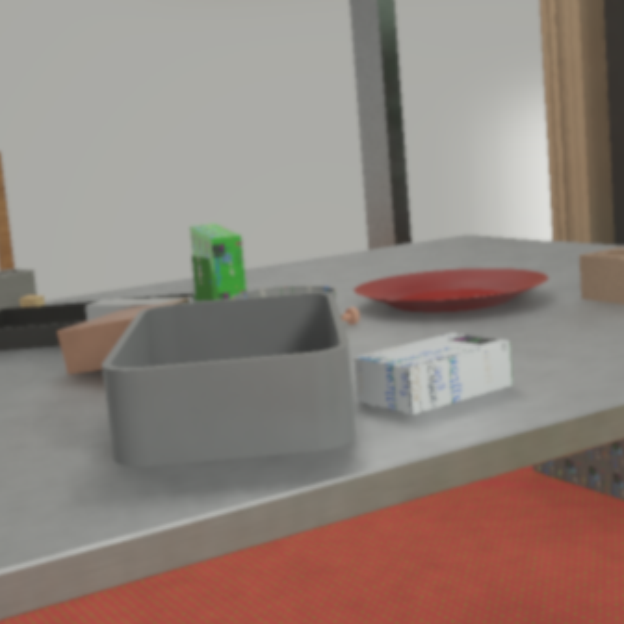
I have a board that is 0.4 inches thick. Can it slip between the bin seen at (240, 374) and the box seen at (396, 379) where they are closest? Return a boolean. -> false
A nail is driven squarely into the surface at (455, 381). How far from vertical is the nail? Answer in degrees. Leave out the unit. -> 90
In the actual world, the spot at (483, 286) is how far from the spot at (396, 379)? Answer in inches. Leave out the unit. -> 22.5
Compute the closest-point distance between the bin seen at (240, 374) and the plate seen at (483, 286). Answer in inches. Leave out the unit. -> 8.7
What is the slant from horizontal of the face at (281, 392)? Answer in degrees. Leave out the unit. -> 90
